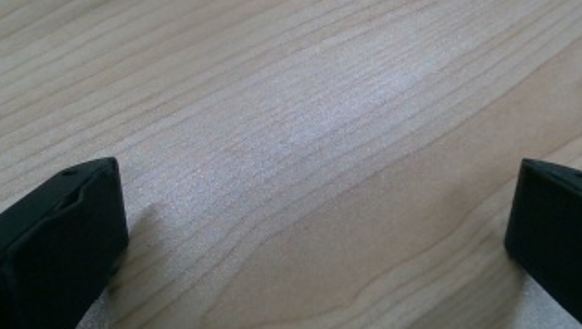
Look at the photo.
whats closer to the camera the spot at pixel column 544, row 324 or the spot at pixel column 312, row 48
the spot at pixel column 544, row 324
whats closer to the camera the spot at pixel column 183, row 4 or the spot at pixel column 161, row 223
the spot at pixel column 161, row 223
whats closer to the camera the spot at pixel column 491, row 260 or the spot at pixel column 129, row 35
the spot at pixel column 491, row 260
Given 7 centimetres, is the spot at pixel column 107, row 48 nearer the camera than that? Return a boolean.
false
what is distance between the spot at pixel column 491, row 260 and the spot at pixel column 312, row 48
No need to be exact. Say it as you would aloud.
eight centimetres
